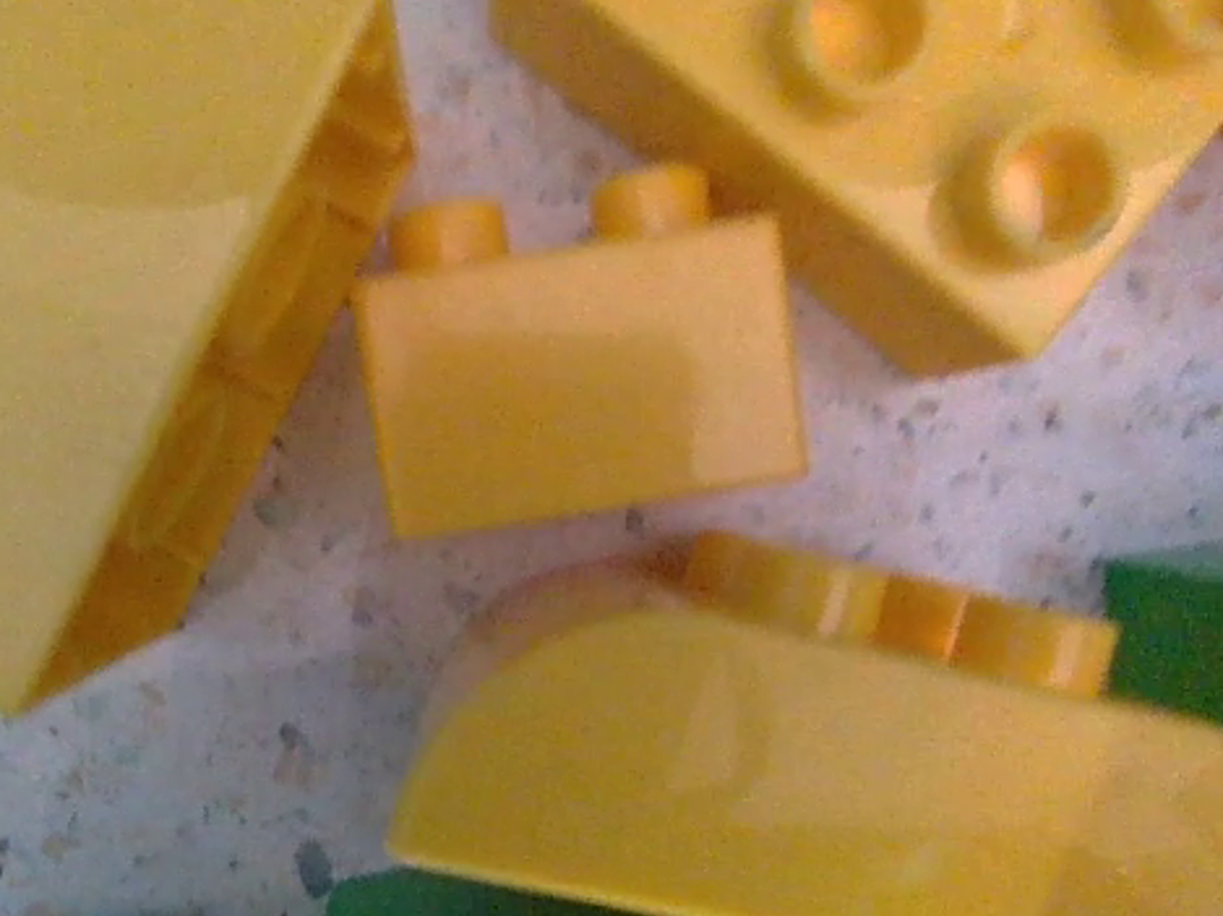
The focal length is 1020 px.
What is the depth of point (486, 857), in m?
0.061
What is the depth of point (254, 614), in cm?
9.1
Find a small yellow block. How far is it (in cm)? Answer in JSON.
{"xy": [614, 371], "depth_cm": 7.3}
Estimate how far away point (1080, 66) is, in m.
0.066
